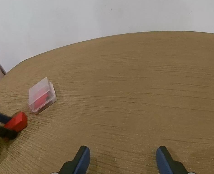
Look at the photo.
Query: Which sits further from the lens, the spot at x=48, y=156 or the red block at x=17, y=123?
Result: The red block at x=17, y=123.
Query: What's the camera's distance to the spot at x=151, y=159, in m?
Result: 0.104 metres.
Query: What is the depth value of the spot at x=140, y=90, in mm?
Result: 180 millimetres.
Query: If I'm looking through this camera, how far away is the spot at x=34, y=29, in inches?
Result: 20.5 inches.
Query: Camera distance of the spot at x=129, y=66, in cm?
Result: 23.5 centimetres.
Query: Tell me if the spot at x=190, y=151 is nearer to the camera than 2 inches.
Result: No.
